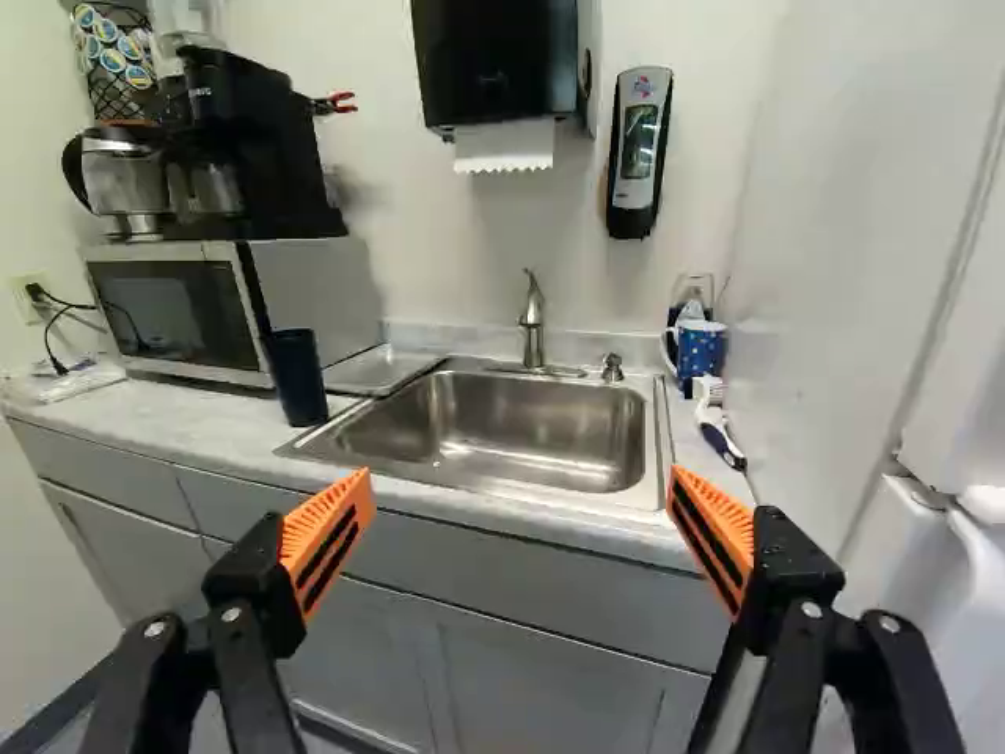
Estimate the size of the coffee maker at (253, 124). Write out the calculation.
Physical span: about 32.3 cm
Edge pixels: (252, 62), (255, 238)
Span in the image = sqrt((255 - 252)^2 + (238 - 62)^2) = 176 px
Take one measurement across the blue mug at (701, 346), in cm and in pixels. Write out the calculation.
Physical span: about 10.6 cm
Edge pixels: (701, 321), (701, 374)
Span in the image = 374 - 321 = 53 px
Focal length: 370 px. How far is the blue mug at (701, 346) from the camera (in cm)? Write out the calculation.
Depth = focal length * physical span / span in the image = 370 * 10.6 / 53 = 74.0 cm
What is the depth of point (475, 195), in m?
0.915
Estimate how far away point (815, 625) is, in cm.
9.9
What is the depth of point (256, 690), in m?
0.085
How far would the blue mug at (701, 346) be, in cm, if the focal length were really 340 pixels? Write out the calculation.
Depth = focal length * physical span / span in the image = 340 * 10.6 / 53 = 68.0 cm
